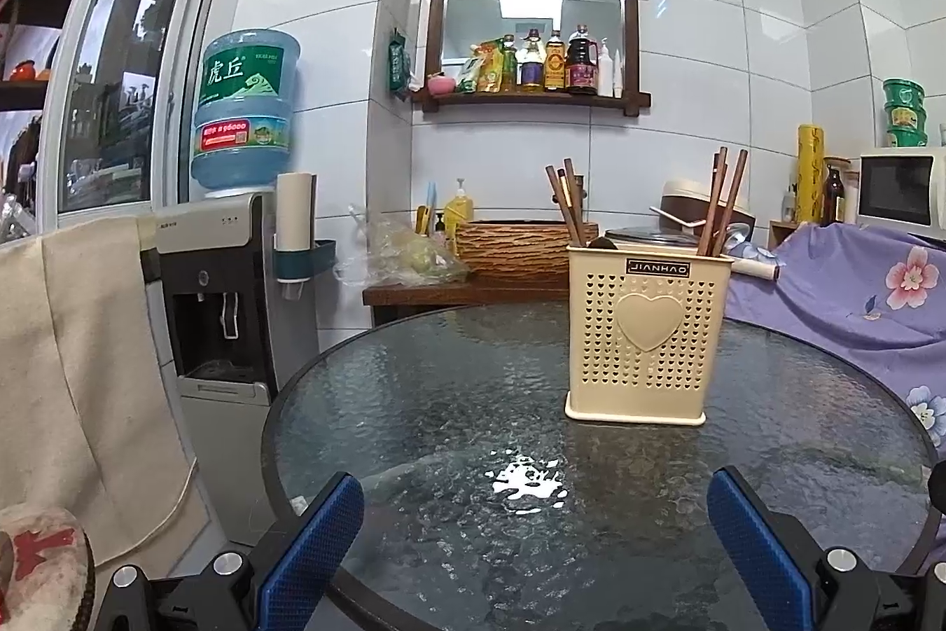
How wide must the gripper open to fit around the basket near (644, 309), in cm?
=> 13.0 cm.
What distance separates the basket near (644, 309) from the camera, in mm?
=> 349 mm.
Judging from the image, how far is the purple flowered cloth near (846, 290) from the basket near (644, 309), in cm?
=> 88.3 cm.
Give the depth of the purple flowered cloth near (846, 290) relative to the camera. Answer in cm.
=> 87.8 cm.
